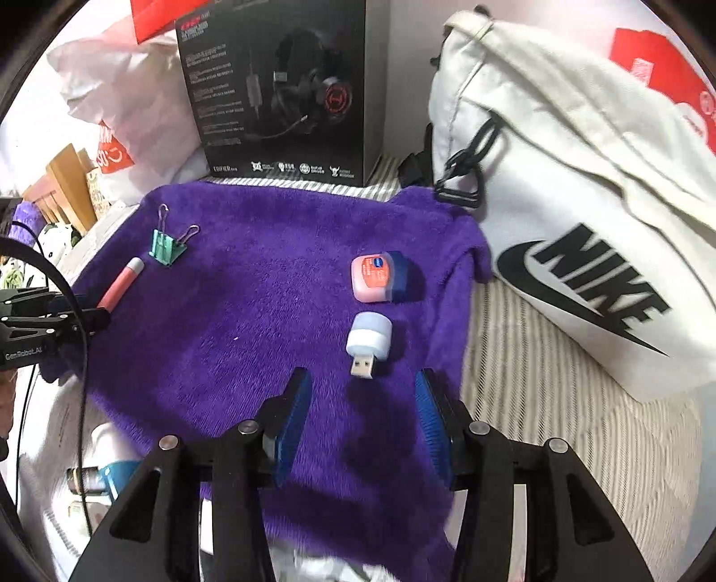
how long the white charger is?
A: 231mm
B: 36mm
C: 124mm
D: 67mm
B
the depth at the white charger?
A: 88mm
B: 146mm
B
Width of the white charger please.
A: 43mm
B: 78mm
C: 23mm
C
